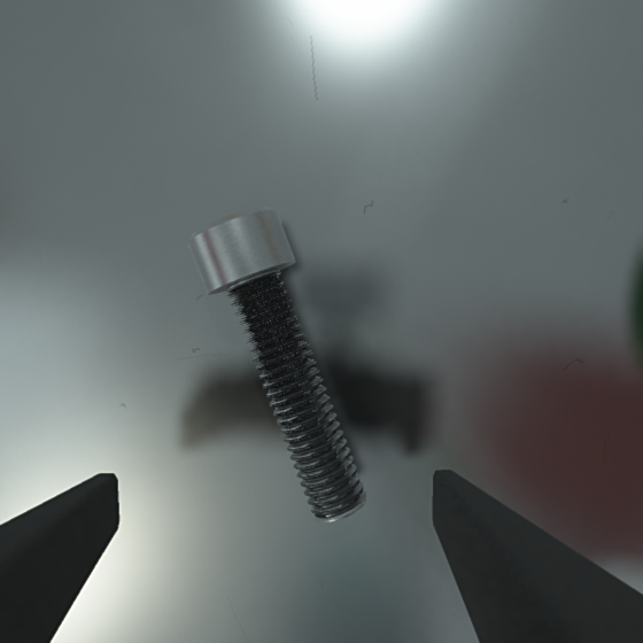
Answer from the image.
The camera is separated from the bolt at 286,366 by 17 centimeters.
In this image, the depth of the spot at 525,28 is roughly 19 centimeters.
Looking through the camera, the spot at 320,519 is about 17 centimeters away.
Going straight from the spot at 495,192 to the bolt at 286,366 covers 10 centimeters.
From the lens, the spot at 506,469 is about 19 centimeters away.
